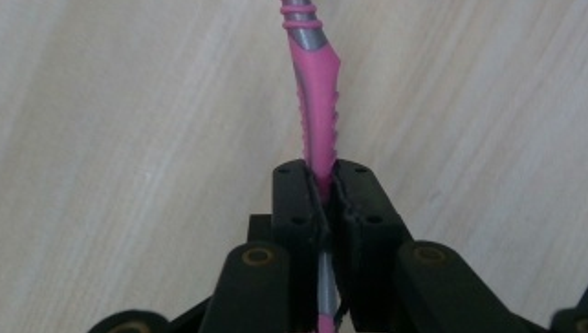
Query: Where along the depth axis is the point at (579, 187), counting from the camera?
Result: Approximately 12.8 cm
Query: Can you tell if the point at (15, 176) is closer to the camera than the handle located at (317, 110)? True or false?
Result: False
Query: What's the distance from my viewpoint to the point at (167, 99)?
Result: Approximately 12.6 cm
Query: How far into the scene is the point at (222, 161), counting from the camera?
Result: Approximately 12.8 cm
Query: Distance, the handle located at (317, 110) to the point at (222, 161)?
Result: Approximately 4.8 cm
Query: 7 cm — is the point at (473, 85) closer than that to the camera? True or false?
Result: False
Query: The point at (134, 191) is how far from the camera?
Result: Approximately 12.9 cm
